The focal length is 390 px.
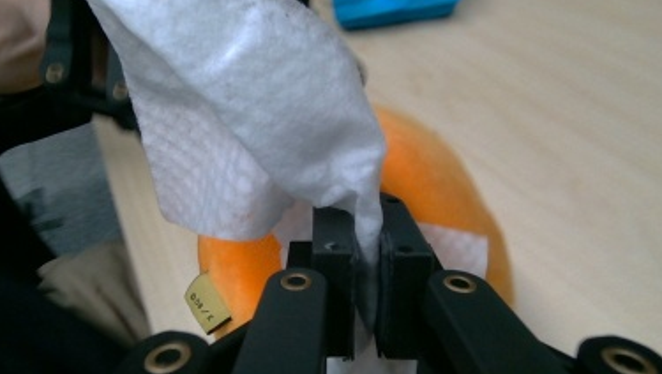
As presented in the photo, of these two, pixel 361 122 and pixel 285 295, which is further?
pixel 361 122

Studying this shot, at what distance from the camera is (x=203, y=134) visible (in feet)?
0.307

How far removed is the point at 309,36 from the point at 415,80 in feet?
0.806

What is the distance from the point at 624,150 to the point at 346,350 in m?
0.240

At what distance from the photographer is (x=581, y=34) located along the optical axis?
30.7 centimetres

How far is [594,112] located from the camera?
0.258 metres

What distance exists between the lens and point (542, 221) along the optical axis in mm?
216

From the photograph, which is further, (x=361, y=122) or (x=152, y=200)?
(x=152, y=200)

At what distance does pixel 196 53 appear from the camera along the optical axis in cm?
7.2

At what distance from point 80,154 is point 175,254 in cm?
139.9

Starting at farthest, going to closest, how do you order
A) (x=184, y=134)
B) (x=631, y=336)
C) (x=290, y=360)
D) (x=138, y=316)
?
(x=138, y=316) > (x=631, y=336) > (x=184, y=134) > (x=290, y=360)

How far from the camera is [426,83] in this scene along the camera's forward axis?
0.993 feet

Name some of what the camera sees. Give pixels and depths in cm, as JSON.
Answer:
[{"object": "wipe", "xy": [246, 113], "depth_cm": 7.8}]

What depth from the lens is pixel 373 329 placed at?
0.287 ft

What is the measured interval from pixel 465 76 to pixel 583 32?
10.3 centimetres

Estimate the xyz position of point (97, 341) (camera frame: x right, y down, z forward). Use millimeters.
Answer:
(-181, 120, 288)

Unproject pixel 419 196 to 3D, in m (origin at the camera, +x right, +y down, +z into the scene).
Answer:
(0.032, 0.003, 0.139)

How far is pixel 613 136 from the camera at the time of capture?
24.3 centimetres
